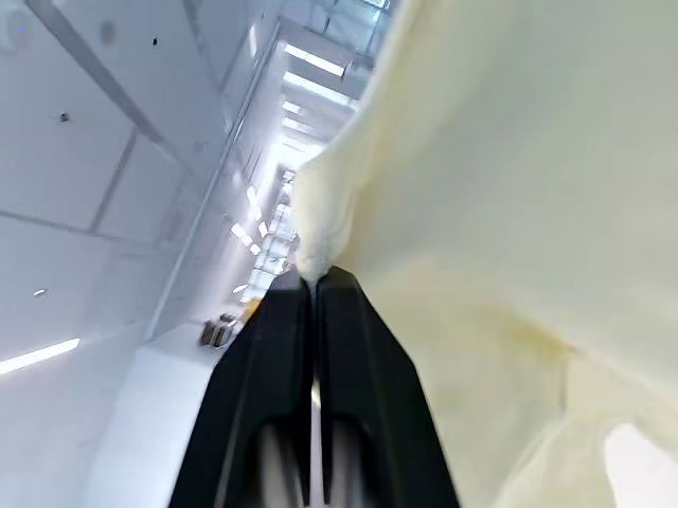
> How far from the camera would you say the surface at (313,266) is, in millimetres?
79
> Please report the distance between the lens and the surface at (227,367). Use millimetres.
61
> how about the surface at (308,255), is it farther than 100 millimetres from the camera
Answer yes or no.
no
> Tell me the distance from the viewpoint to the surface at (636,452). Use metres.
0.161
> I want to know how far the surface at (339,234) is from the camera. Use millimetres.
83
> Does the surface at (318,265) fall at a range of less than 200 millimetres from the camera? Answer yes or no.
yes
